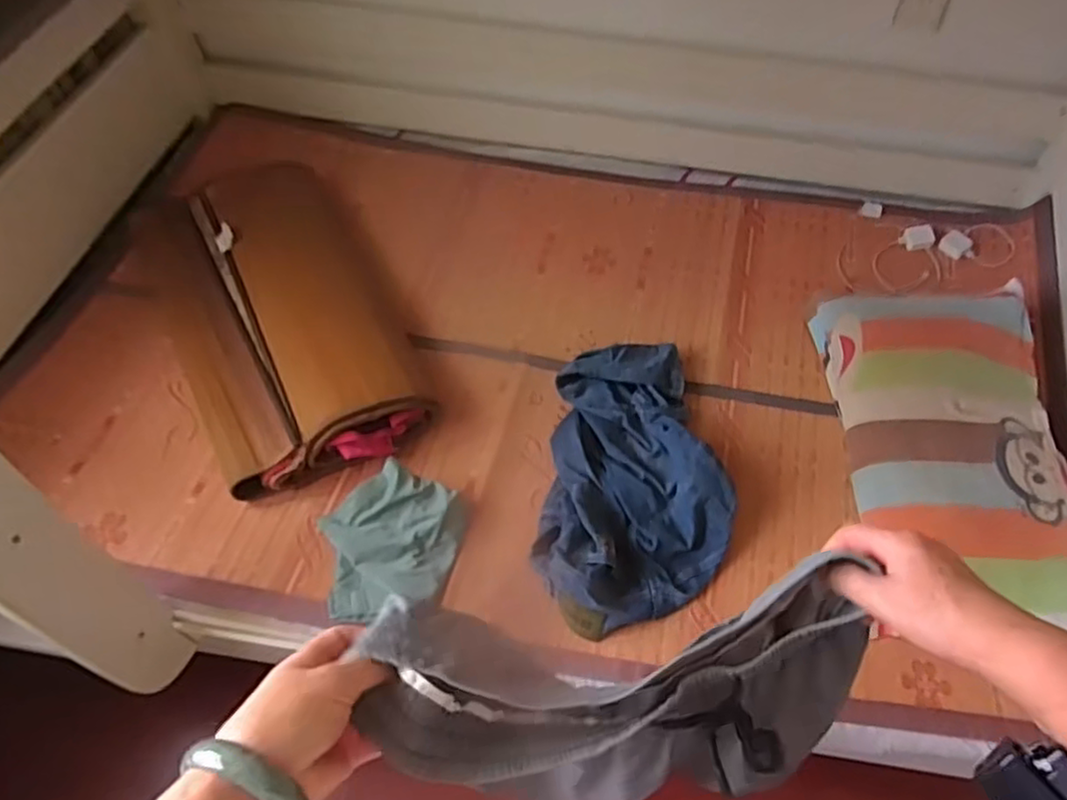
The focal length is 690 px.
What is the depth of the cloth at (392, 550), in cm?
110.0
